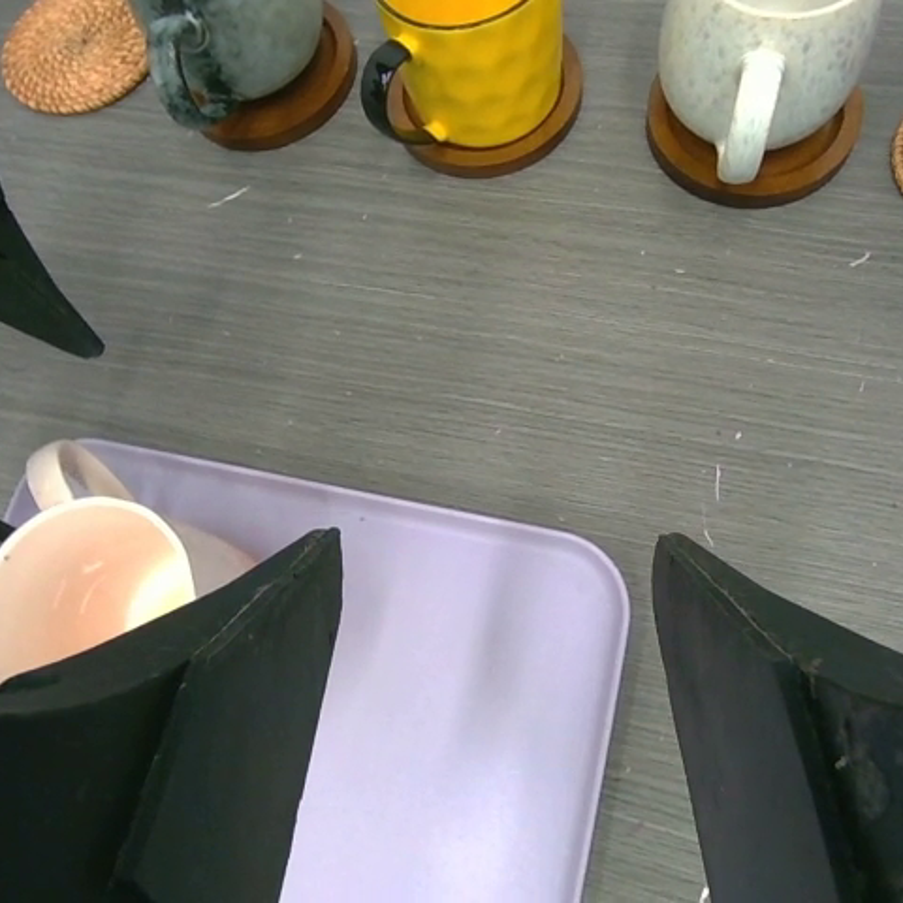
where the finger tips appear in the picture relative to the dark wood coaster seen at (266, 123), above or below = below
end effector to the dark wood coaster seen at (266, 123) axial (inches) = 13
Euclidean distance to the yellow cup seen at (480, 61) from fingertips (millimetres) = 276
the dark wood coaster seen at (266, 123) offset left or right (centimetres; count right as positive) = -13
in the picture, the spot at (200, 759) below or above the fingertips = below
